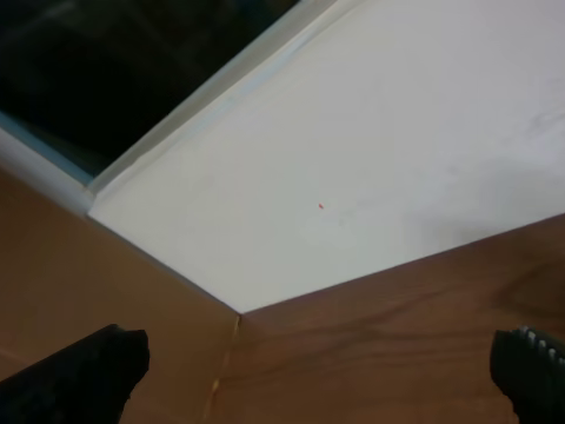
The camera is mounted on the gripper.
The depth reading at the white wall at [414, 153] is 43 centimeters.
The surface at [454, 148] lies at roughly 42 centimeters from the camera.
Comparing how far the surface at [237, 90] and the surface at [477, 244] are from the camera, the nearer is the surface at [237, 90].
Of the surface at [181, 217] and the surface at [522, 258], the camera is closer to the surface at [522, 258].
